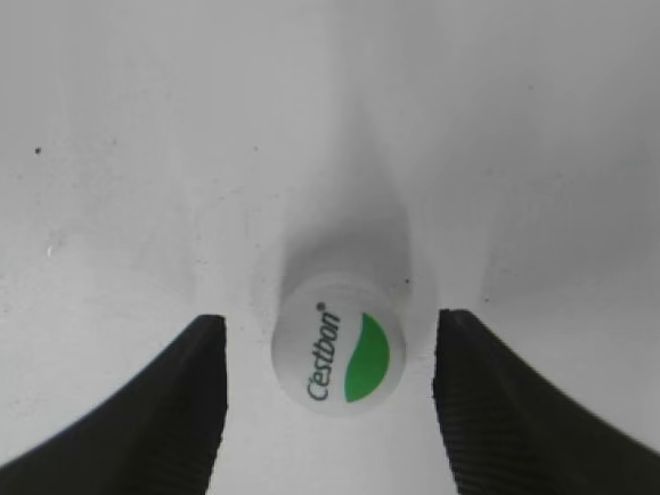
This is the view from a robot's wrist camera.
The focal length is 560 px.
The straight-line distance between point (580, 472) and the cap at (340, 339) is 6 cm.
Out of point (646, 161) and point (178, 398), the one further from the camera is point (646, 161).
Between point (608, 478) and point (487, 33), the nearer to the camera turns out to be point (608, 478).
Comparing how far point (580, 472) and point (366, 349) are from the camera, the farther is point (366, 349).
